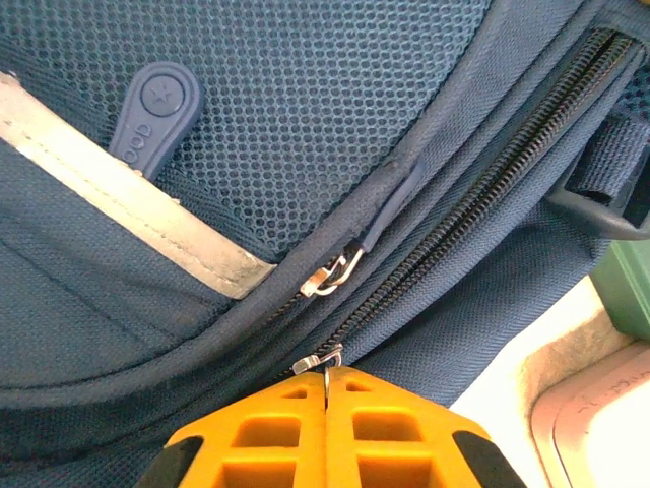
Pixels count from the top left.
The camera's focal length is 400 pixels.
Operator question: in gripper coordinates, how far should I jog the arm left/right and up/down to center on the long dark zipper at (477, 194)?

Right 3.9cm and up 3.9cm

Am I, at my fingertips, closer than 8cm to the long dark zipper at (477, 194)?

Yes

